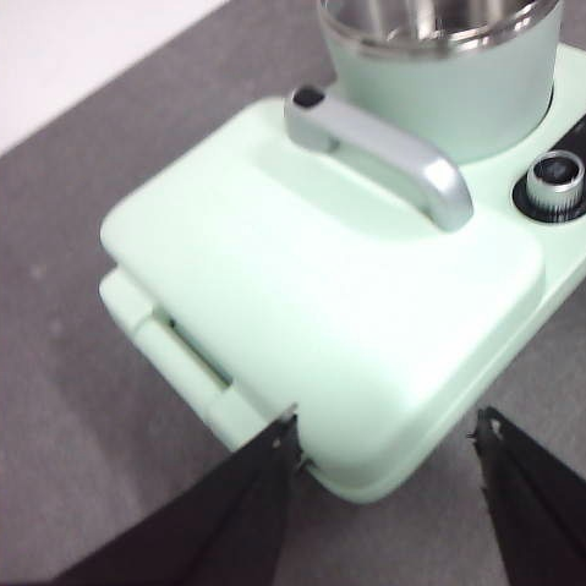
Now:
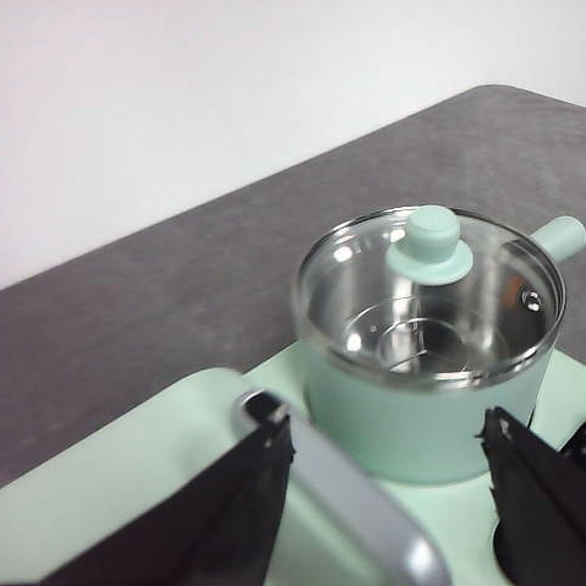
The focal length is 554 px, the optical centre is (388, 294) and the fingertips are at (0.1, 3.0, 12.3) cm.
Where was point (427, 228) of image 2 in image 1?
out of view
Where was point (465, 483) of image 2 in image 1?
[493, 157]
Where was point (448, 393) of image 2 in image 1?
[463, 55]
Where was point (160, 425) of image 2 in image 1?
[234, 141]
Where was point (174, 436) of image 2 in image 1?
[247, 146]
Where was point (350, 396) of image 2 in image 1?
[384, 82]
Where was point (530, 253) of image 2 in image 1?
out of view
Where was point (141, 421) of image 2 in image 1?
[219, 142]
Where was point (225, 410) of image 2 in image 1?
[281, 123]
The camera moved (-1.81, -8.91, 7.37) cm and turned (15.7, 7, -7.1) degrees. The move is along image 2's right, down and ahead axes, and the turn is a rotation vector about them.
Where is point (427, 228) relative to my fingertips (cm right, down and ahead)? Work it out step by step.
Match in image 1: out of view, so can't triangulate
Estimated depth ≈ 29.9 cm
Right of the camera = (x - centre x) · depth / focal length = (427 - 388) · 29.9 / 554 = 2.1 cm
Down from the camera = (y - centre y) · depth / focal length = (228 - 294) · 29.9 / 554 = -3.6 cm
Offset = (right, down, depth) - fingertips = (2.1, -3.6, 29.9) - (0.1, 3.0, 12.3) = (2.0, -6.6, 17.6) cm
Would the fingertips close on that exact spot? no
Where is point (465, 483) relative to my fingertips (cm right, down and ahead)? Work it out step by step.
Match in image 1: (493, 157)
Lens distortion: small
Corrected for the turn = (493, 157) rotated by (-15.7, -7, 7.1) degrees = (428, 321)
Shift in y = 321 - 483 = -162 px
Pixels from centre = 321 - 294 = 27 px
Depth = (focal length · move down - pixels from centre · move ahead) / shift = (554 · (-8.91) - 27 · 7.37) / (-162) = (-4936.14 - 198.99) / (-162) = -5135.13 / (-162) = 31.7 cm
Right of the camera = (x - centre x) · depth / focal length = (465 - 388) · 31.7 / 554 = 4.4 cm
Down from the camera = (y - centre y) · depth / focal length = (483 - 294) · 31.7 / 554 = 10.8 cm
Offset = (right, down, depth) - fingertips = (4.4, 10.8, 31.7) - (0.1, 3.0, 12.3) = (4.3, 7.8, 19.4) cm
Would the fingertips close on that exact spot? no
